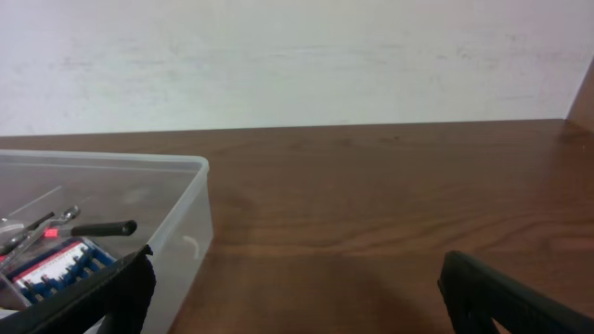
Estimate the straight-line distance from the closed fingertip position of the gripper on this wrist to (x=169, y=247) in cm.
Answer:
17.7

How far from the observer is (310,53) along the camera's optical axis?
21.45 inches

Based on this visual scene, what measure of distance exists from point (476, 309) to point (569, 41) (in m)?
0.703

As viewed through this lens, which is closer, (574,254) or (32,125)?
(574,254)

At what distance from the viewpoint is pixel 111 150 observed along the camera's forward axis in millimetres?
550

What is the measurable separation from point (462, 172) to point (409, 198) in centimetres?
11.9

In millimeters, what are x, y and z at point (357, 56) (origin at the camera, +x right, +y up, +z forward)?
(116, 201, 550)

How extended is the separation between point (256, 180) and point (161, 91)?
0.940ft

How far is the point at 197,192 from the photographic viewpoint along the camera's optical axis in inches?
10.80

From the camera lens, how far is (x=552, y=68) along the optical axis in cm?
56.8

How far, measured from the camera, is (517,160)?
0.476m

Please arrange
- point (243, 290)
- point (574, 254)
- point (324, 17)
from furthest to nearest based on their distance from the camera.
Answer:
point (324, 17) → point (574, 254) → point (243, 290)

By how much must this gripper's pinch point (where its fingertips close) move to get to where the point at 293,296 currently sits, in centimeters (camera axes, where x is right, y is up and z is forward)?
(0.0, -8.7, 18.4)

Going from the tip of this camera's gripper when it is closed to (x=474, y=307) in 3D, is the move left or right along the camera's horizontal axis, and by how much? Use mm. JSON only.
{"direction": "right", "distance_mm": 46}

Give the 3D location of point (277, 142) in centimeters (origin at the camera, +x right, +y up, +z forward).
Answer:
(-3.2, 4.3, 56.1)

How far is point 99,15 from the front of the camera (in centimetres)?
50.7

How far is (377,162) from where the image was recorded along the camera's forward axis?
1.590ft

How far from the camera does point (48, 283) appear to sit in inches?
11.11

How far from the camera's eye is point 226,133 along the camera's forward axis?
60.5 cm

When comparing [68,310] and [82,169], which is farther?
[82,169]

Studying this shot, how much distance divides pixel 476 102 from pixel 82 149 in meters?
0.769

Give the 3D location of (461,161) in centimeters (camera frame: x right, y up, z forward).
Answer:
(26.8, 0.6, 47.9)

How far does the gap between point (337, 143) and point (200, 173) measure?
0.317 metres

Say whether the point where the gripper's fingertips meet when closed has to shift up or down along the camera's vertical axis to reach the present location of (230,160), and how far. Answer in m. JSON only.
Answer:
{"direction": "up", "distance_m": 0.044}

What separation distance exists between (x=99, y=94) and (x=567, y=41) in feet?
2.884

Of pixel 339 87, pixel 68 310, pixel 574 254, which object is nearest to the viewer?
pixel 68 310

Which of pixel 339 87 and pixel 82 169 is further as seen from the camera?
pixel 339 87
